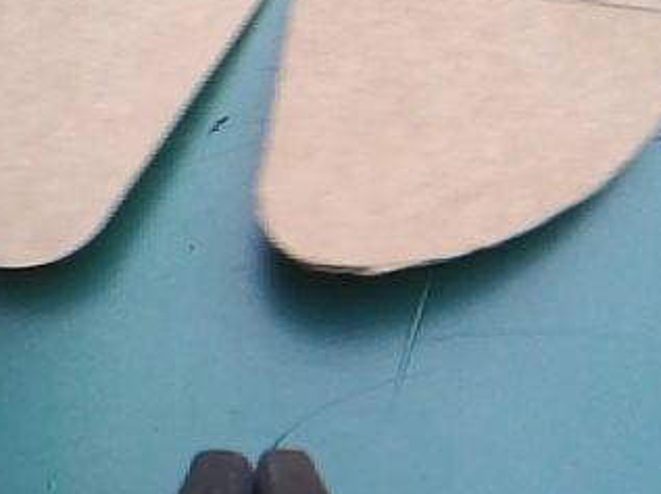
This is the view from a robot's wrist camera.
The surface at (541,117) lies at roughly 9.6in from the camera.
Measured in 3D, the distance from the surface at (541,117) to the surface at (282,149) is 2.4in.
Looking through the camera, the surface at (282,149) is about 9.3in away.
